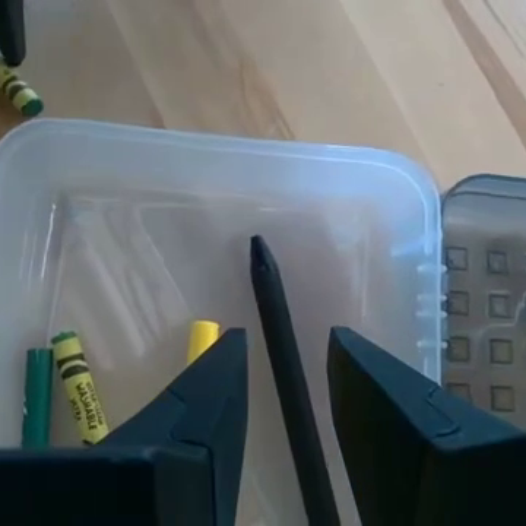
**Question:** Suppose the photo fades out column by column, beginning on the left. Is the yellow-green crayon located at (76, 383) gone before the middle of the picture?
**Answer:** Yes.

**Question:** Suppose the yellow-green crayon located at (76, 383) gets flicked horizontally so it crosses the whole picture before leaving. Does it go right or left?
**Answer:** Right.

